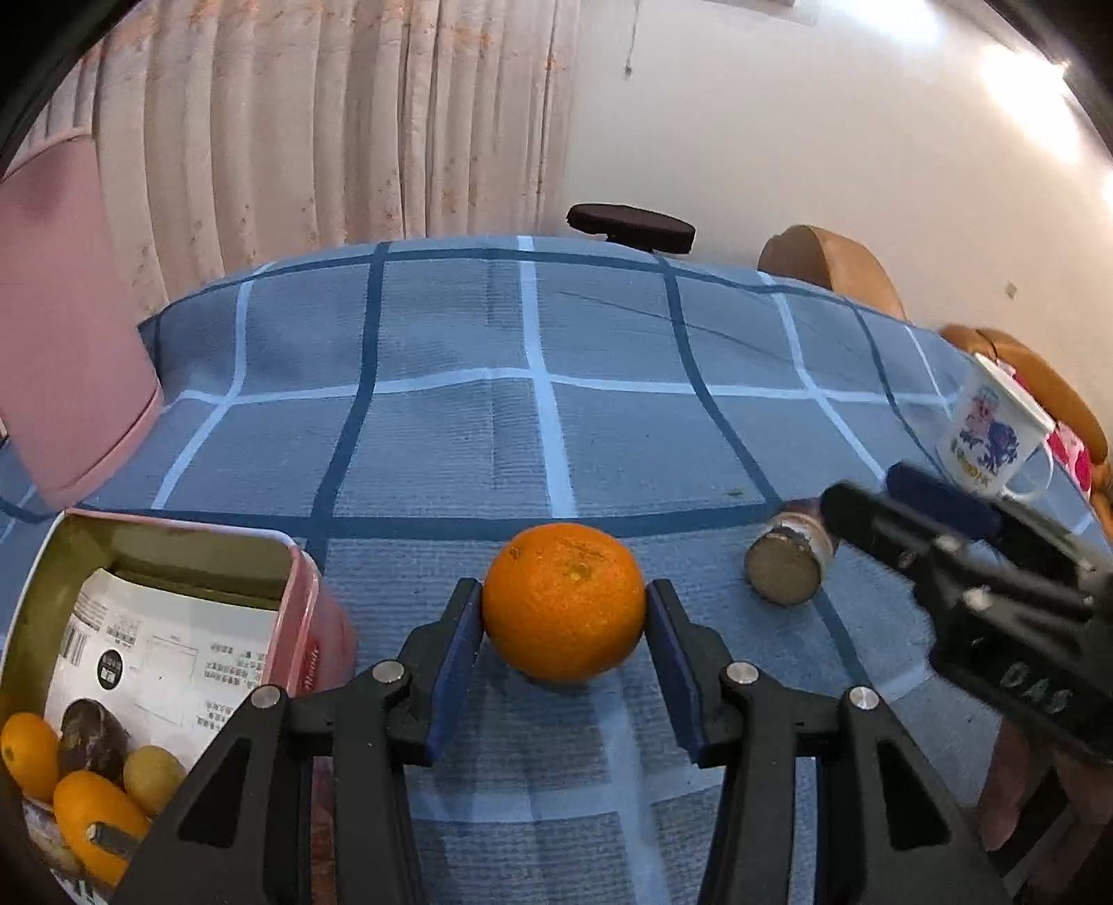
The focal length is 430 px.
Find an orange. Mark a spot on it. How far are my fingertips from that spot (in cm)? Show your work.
Where the fingertips would meet: pixel (560, 591), depth ~ 13.1 cm
Orange: pixel (562, 589), depth ~ 10.3 cm
Forward = object depth - fingertip depth = 10.3 - 13.1 = -2.8 cm
Right of the fingertips ~ 0.1 cm
Down from the fingertips ~ -0.8 cm
Distance = sqrt(forward**2 + right**2 + down**2) = sqrt((-2.8)**2 + 0.1**2 + (-0.8)**2) = 2.9 cm
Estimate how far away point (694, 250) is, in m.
2.149
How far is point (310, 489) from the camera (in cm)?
17.3
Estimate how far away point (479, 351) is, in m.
0.250
